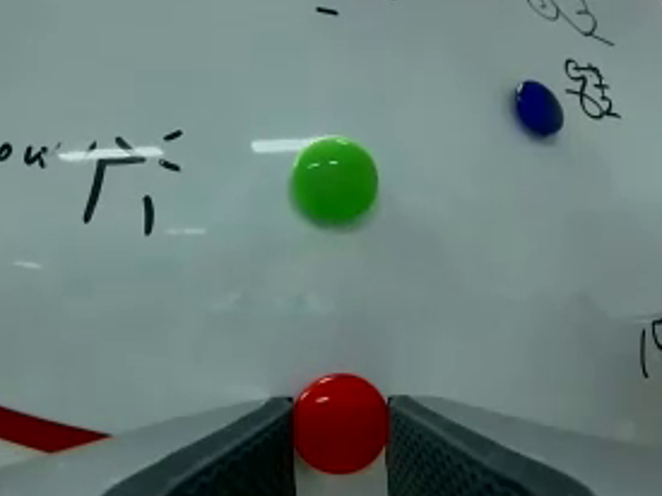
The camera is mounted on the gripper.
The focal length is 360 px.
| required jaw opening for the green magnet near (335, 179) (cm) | 2.9 |
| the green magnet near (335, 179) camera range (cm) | 11.9 |
